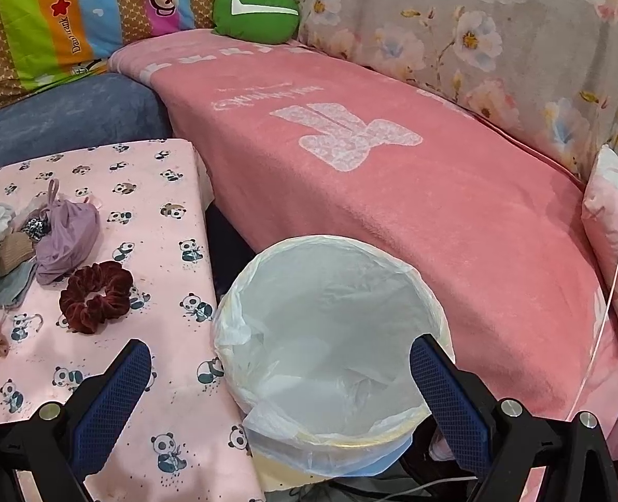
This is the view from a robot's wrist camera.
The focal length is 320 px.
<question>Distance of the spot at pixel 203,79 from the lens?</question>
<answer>Depth: 66 cm.</answer>
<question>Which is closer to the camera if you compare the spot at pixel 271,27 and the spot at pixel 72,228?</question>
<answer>The spot at pixel 72,228.</answer>
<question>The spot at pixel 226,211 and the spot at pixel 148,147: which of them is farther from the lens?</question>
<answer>The spot at pixel 226,211 is further.</answer>
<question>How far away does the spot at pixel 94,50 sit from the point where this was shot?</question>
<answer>About 75 cm from the camera.</answer>
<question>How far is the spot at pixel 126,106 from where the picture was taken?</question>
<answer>Somewhere near 68 cm.</answer>
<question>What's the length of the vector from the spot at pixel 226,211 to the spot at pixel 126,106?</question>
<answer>About 43 cm apart.</answer>
